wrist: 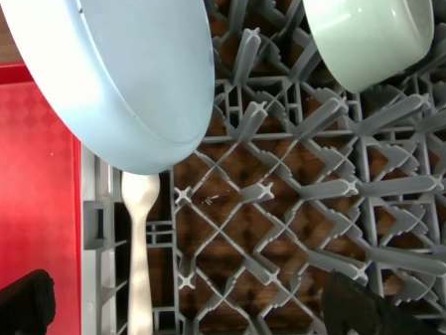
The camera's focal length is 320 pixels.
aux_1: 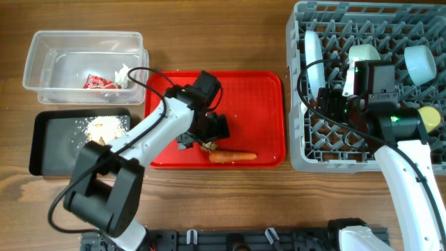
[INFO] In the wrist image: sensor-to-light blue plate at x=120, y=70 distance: 0.139 m
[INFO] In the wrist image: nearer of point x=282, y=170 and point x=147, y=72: Point x=147, y=72
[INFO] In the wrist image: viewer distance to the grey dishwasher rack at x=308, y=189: 0.280 m
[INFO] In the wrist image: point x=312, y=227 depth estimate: 0.300 m
